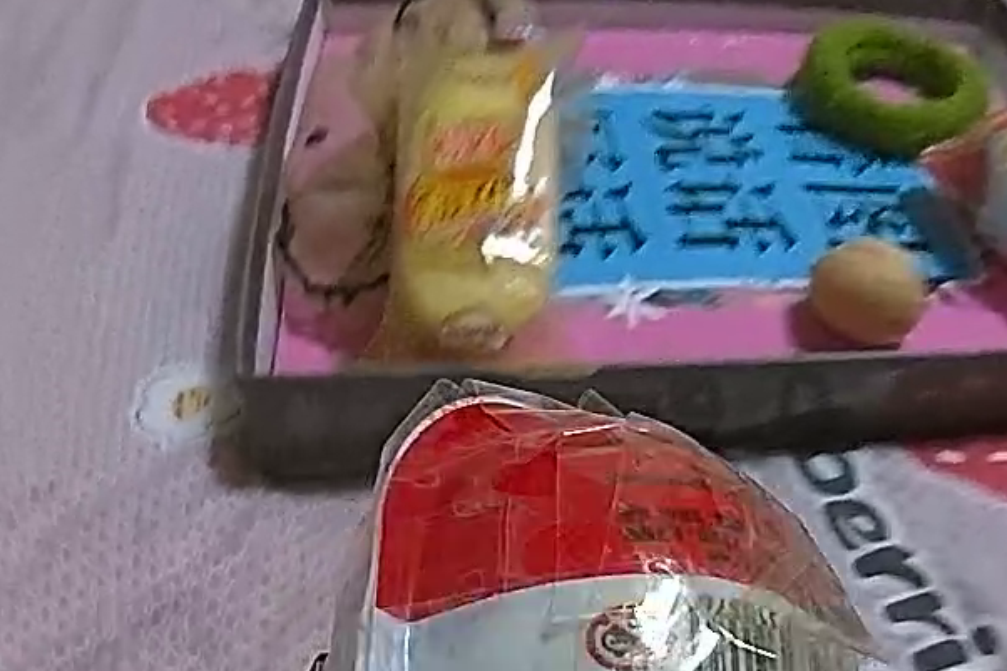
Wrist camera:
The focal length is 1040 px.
The width across the yellow snack at <480, 116> works out to 0.041 m.
The camera sees the yellow snack at <480, 116> at a depth of 0.256 m.
